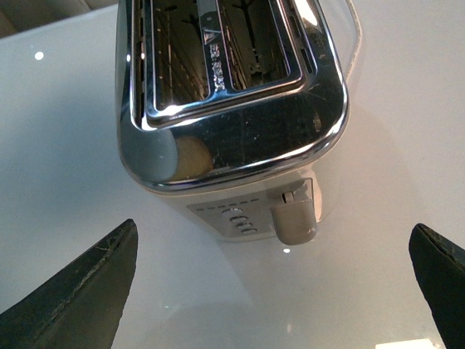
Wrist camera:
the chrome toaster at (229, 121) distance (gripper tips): 10.9 cm
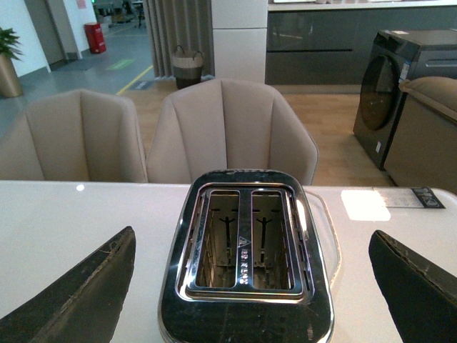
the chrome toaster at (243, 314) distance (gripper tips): 15.8 cm
